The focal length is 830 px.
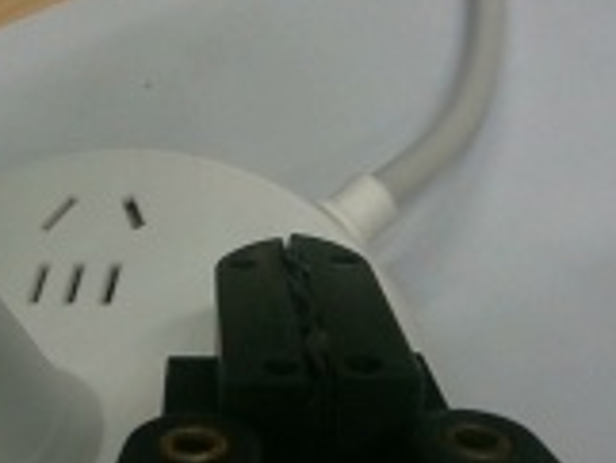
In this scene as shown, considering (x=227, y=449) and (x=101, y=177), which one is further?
(x=101, y=177)

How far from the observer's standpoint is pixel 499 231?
162 mm

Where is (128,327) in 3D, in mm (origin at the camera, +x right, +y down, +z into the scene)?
(-28, 15, 126)

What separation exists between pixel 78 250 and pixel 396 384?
7.6 cm

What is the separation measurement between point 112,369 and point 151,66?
10.5 centimetres

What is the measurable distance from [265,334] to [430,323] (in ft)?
0.230

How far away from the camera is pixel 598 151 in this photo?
170 mm

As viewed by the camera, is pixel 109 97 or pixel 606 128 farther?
pixel 109 97

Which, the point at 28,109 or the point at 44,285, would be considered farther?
the point at 28,109

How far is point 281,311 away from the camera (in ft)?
0.302

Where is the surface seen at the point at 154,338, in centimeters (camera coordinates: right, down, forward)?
(-2.3, 1.6, 12.0)

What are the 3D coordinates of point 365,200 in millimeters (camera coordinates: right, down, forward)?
(10, -5, 155)

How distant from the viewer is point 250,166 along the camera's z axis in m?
0.181

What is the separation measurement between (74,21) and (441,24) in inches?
3.81

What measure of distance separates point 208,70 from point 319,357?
0.131m

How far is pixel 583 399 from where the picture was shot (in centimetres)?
14.0

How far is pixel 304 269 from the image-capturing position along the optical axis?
0.103m

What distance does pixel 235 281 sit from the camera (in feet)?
0.323

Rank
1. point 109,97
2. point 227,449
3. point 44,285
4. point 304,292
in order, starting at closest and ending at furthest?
point 227,449 → point 304,292 → point 44,285 → point 109,97

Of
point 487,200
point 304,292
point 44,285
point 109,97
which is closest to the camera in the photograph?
point 304,292

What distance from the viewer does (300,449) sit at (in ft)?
0.260

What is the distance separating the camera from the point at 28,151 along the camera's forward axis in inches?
7.66

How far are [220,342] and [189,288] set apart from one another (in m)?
0.045
